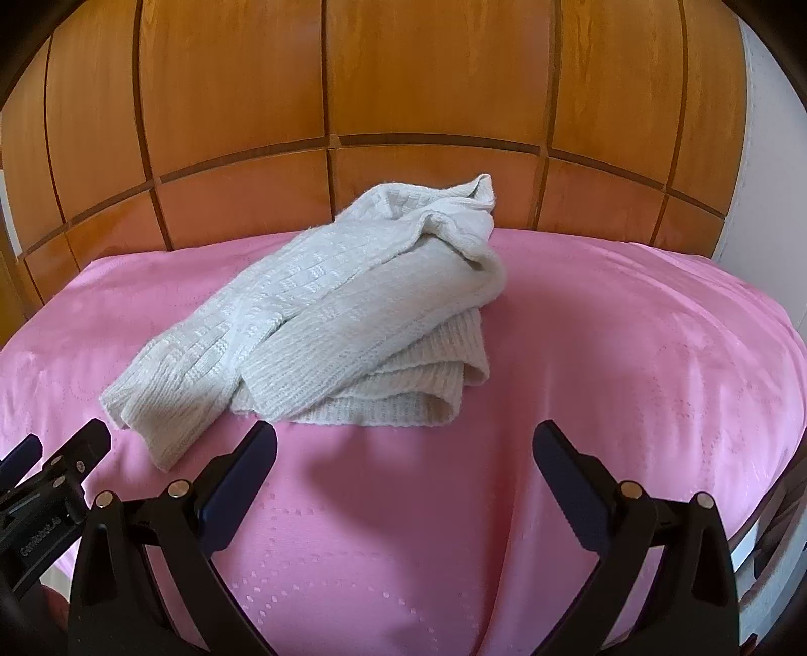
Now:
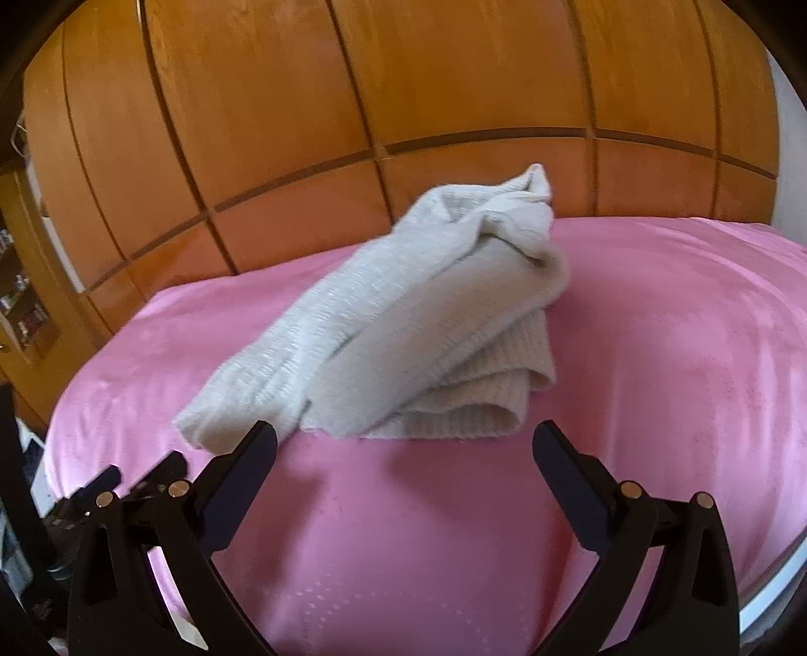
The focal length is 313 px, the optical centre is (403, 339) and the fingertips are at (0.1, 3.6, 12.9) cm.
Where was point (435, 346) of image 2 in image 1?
[372, 334]
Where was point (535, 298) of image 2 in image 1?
[472, 298]
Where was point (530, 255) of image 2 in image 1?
[469, 257]
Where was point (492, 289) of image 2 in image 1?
[431, 283]
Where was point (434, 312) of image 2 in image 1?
[372, 302]
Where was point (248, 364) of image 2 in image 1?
[179, 340]
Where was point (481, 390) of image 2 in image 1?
[417, 380]
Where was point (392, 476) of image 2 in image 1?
[326, 462]
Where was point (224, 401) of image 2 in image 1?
[153, 378]
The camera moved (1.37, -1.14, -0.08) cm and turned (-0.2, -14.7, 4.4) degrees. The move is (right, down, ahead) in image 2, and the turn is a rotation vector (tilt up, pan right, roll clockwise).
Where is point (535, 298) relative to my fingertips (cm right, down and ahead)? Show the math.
In image 1: (472, 298)
Lens distortion: too large to triangulate
Estimated depth: about 25.0 cm
Right of the camera: about 11.3 cm
Down from the camera: about -3.5 cm
Offset = (right, down, depth) - fingertips = (11.3, -3.5, 25.0) - (0.1, 3.6, 12.9) = (11.2, -7.1, 12.1) cm
Would the fingertips close on that exact spot? no
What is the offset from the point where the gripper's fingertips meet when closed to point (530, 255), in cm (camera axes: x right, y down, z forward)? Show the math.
In image 1: (469, 257)
Lens distortion: too large to triangulate
Estimated depth: about 30.7 cm
Right of the camera: about 13.7 cm
Down from the camera: about -9.1 cm
Offset = (right, down, depth) - fingertips = (13.7, -9.1, 30.7) - (0.1, 3.6, 12.9) = (13.6, -12.7, 17.8) cm
Would the fingertips close on that exact spot? no
